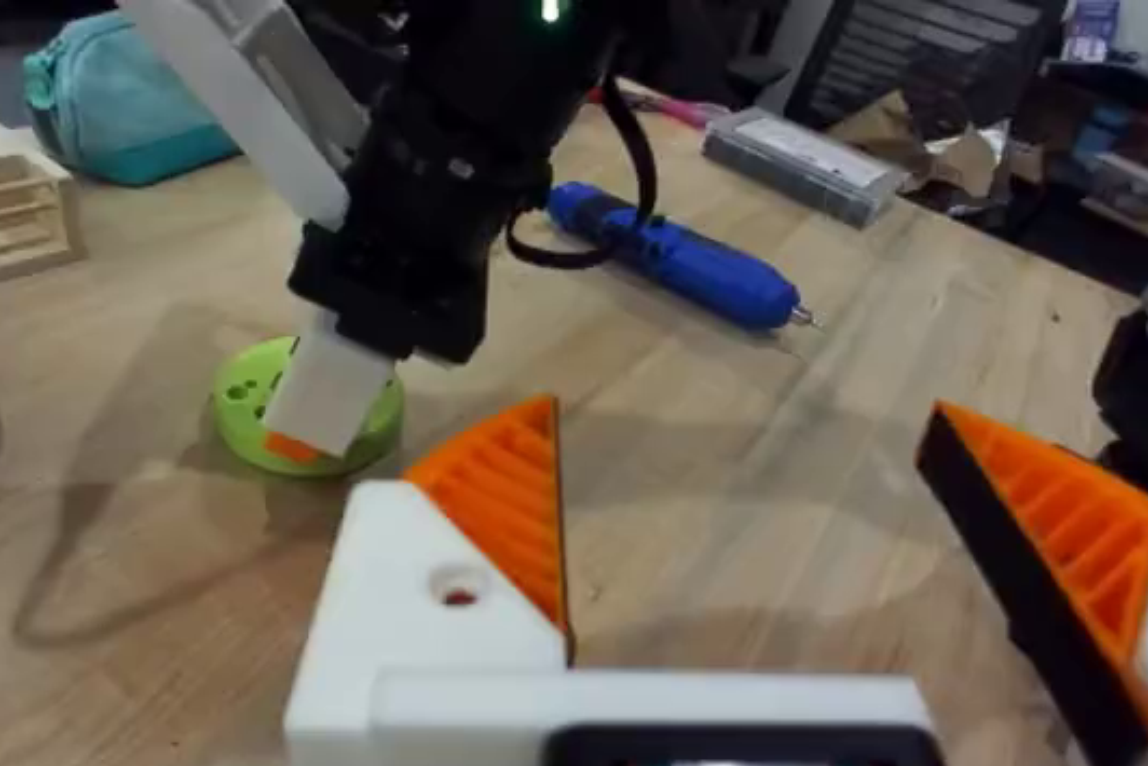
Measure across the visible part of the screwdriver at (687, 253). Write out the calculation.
Real size ≈ 4.3 cm
Endpoints: (671, 287), (698, 233)
Size in pixels = √((698 − 671)² + (287 − 233)²) = 60 px
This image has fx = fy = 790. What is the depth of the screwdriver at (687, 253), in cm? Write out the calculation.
Depth = focal length × real size ÷ size in pixels = 790 × 4.3 ÷ 60 = 56.6 cm
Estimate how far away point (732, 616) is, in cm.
36.1
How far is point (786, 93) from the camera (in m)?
1.896
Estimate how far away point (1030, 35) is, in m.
1.565
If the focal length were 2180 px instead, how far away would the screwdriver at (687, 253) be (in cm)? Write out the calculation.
Depth = focal length × real size ÷ size in pixels = 2180 × 4.3 ÷ 60 = 156.2 cm
